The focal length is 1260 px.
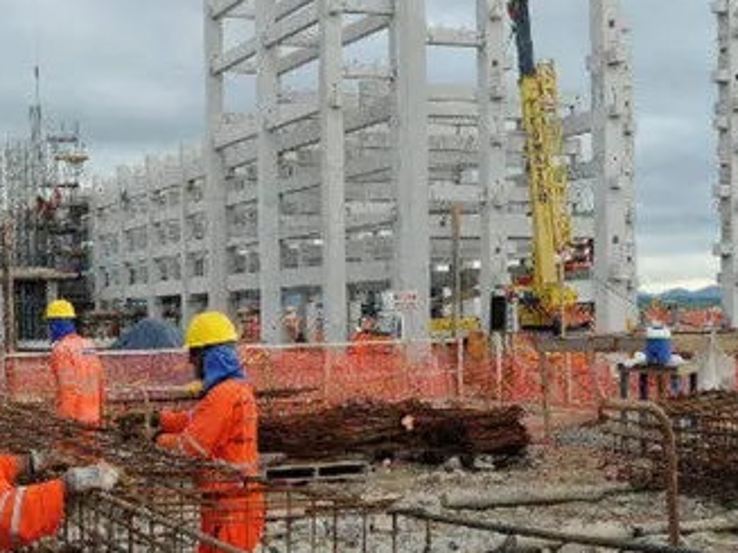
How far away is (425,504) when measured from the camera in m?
14.0

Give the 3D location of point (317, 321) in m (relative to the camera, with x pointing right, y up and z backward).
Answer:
(-1.64, -1.40, -39.42)

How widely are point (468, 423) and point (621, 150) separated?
16.2 meters

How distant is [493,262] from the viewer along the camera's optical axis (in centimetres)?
3000

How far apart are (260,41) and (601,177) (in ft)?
33.3

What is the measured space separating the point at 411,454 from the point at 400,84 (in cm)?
1441

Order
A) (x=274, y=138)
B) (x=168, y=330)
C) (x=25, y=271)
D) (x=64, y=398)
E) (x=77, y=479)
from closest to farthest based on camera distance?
(x=77, y=479) < (x=64, y=398) < (x=168, y=330) < (x=274, y=138) < (x=25, y=271)

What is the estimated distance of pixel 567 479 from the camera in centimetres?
1616

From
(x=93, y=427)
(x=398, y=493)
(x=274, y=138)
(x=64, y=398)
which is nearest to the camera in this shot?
(x=93, y=427)

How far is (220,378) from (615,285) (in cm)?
2431

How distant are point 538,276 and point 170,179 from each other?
16.5m

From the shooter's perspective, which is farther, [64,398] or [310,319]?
[310,319]

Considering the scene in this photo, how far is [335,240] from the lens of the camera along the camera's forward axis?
32300 mm

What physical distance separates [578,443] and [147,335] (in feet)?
39.2

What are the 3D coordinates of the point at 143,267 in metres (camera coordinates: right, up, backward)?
(-9.82, 0.39, -54.30)

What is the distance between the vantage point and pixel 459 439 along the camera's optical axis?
1750 centimetres

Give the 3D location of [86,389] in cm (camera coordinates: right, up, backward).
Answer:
(-289, -116, -1280)

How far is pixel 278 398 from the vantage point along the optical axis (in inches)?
816

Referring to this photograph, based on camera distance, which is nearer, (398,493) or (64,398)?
(64,398)

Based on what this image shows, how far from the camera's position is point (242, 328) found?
43.0m

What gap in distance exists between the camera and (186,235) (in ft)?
152

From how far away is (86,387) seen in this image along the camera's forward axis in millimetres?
12791

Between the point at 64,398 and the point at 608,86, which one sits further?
the point at 608,86
